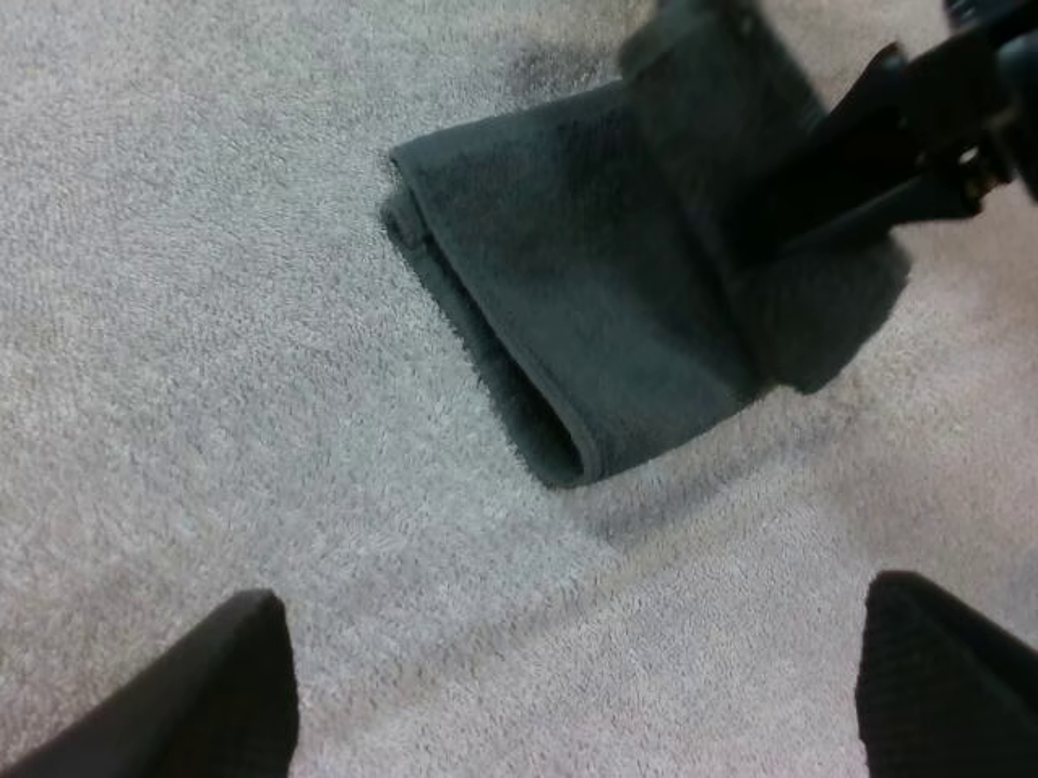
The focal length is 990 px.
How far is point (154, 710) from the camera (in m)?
0.074
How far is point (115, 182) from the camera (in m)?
0.305
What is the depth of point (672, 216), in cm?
38.2
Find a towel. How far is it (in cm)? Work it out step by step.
Position in the image: (557, 226)
Endpoints: (570, 99), (735, 413)
Size in pixels = sqrt((735 - 570)^2 + (413 - 99)^2) = 355 px
Actual size: about 13.5 cm
Distance = focal length * actual size / size in pixels = 990 * 13.5 / 355 = 37.6 cm
